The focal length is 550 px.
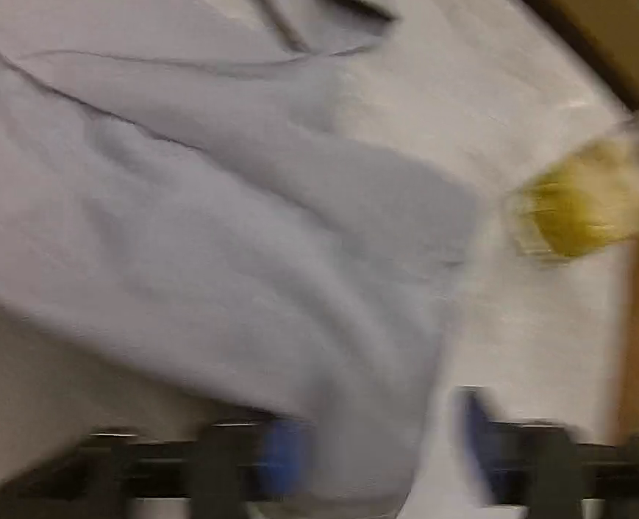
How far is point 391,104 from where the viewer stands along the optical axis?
1.119ft

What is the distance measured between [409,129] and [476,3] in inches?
8.12

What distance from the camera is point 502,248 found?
341 millimetres

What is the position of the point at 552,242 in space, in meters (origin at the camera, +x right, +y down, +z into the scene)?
(0.153, -0.012, 0.342)

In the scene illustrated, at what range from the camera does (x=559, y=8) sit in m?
1.356

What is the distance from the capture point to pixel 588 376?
1.098ft

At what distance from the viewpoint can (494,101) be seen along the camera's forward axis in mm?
403

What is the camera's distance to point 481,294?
315mm

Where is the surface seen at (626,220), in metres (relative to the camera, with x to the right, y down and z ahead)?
(0.194, -0.026, 0.312)

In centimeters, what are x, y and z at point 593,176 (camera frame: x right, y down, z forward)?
(17.3, -5.4, 32.0)

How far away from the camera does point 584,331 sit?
35.0cm

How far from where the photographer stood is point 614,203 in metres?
0.311

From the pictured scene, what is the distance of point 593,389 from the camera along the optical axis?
33.2cm

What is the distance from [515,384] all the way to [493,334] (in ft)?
0.107

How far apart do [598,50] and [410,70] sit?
4.444ft
